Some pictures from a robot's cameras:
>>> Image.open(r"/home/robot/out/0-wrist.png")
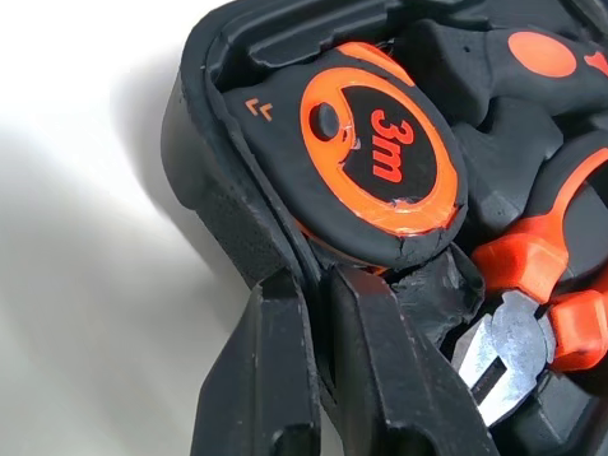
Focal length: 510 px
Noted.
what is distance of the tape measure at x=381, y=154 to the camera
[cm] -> 11.5
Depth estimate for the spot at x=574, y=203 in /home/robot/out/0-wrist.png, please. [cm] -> 15.0
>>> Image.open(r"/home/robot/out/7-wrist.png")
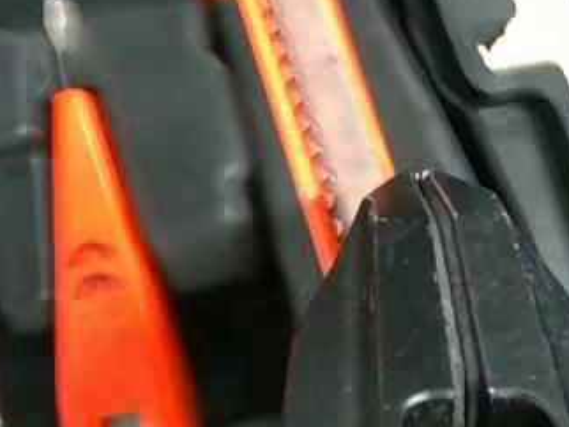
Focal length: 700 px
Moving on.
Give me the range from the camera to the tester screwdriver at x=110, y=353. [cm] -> 10.5
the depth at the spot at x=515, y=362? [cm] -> 6.1
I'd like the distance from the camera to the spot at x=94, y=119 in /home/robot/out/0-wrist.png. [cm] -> 12.6
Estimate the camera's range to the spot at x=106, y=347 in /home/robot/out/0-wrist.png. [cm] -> 10.5
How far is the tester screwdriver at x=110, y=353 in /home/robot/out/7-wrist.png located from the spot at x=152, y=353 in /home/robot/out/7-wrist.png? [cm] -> 0.6
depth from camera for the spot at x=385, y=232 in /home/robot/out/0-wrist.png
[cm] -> 10.7
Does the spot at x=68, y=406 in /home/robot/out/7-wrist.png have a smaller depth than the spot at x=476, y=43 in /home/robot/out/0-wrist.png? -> yes
